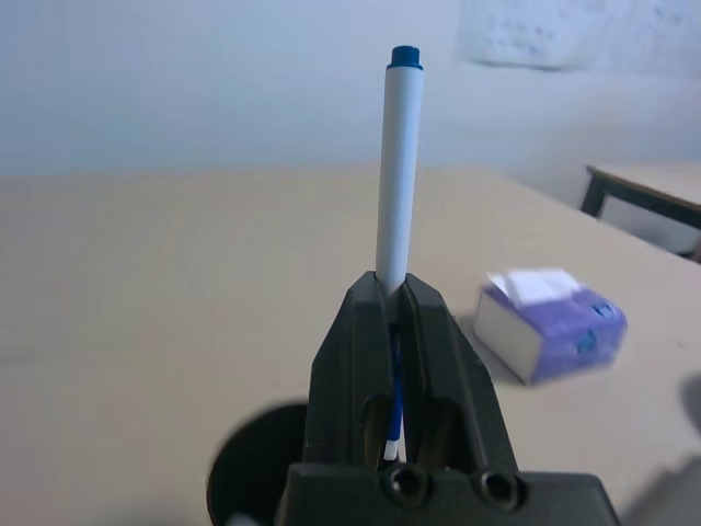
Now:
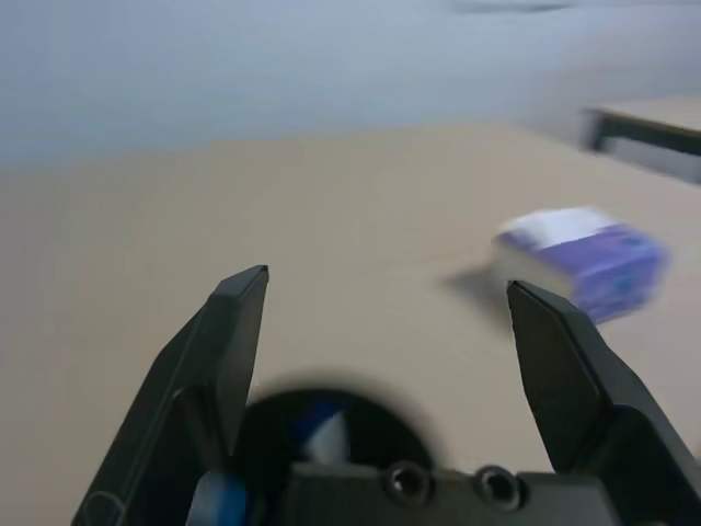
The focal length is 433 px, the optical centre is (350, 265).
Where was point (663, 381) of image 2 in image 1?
[609, 434]
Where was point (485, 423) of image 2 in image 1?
hidden
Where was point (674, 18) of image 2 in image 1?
[672, 94]
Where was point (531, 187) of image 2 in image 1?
[521, 243]
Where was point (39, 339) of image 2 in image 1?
[63, 337]
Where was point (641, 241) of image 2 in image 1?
[601, 308]
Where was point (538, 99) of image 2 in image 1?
[540, 154]
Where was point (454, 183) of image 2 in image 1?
[450, 231]
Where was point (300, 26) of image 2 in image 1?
[325, 69]
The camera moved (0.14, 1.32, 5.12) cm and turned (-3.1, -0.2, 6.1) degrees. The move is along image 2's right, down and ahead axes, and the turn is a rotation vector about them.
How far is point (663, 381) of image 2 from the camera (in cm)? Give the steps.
Same point in image 1: (609, 434)
Lens distortion: small
With the camera's turn undone = (609, 434) rotated by (3.1, 0.2, -6.1) degrees = (621, 380)
Parallax in x = 621 − 663 = -42 px
Pixels from centre = 621 − 350 = 271 px
Depth = (focal length × move right − pixels from centre × move ahead) / parallax = (433 × 0.14 − 271 × 5.12) / (-42) = (60.62 − 1387.52) / (-42) = -1326.9 / (-42) = 31.6 cm
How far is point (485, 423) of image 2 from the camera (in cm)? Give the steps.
Same point in image 1: hidden, so can't triangulate
Estimated depth ≈ 29.2 cm
